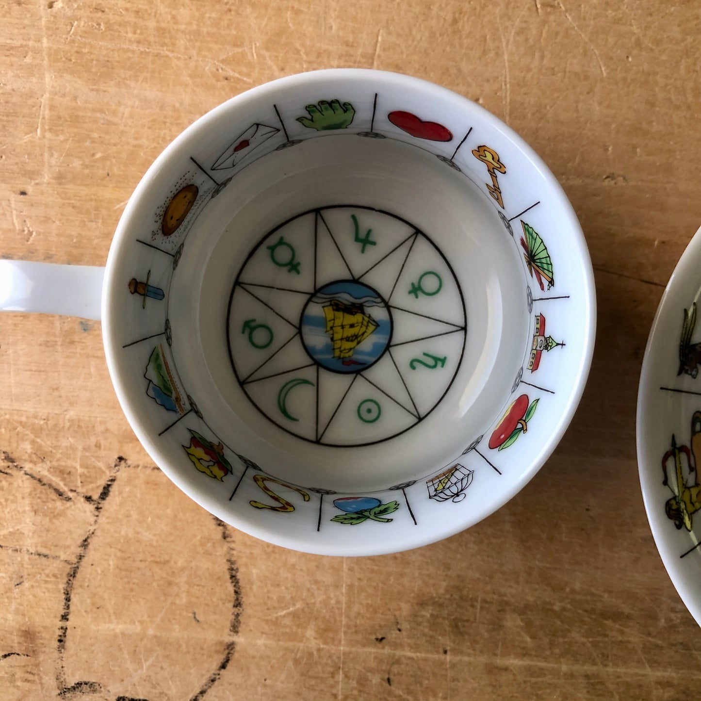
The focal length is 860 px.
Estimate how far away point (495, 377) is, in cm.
19.2
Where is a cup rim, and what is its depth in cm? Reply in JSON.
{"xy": [116, 341], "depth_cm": 16.0}
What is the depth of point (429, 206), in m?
0.195
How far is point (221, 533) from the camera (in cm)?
19.1
